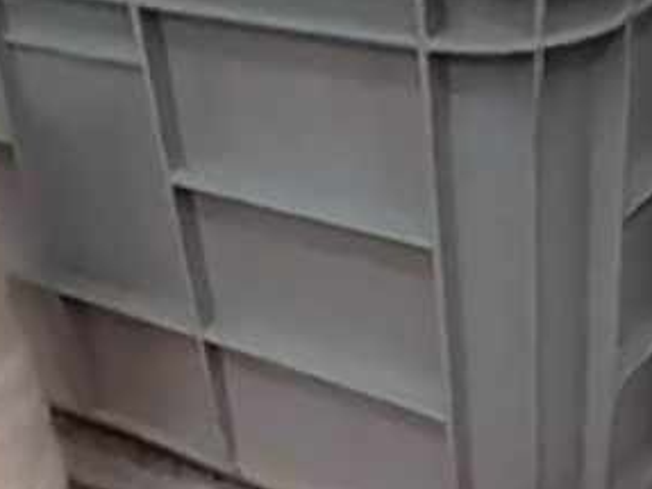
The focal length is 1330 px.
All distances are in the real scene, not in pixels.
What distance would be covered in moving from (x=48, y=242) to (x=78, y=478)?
0.475ft

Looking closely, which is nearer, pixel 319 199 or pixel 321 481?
pixel 319 199

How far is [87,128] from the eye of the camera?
25.53 inches

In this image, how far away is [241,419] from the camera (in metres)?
0.686

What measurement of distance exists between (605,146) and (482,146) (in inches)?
2.05

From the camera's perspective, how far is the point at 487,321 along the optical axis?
561 mm

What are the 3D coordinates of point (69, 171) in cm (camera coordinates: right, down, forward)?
(-12.7, -3.6, 67.0)

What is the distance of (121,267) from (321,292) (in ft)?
0.414

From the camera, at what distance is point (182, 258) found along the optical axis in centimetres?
65.0

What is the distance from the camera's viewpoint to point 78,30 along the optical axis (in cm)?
62.1

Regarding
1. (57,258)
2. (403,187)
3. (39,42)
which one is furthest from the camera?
(57,258)

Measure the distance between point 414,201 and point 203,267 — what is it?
5.59 inches

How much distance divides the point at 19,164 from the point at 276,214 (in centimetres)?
16.2

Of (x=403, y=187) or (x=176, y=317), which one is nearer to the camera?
(x=403, y=187)

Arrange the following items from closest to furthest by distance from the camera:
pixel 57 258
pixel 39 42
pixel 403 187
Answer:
pixel 403 187 → pixel 39 42 → pixel 57 258

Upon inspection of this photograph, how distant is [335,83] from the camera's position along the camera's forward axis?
0.546m

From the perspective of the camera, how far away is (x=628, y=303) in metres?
0.593

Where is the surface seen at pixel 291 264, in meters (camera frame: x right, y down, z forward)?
(-0.016, 0.010, 0.610)

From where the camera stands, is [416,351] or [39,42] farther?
[39,42]

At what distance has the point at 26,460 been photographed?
0.622 metres

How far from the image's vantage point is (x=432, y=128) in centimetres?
51.8

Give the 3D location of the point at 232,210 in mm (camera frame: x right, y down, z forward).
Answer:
(-43, -15, 620)
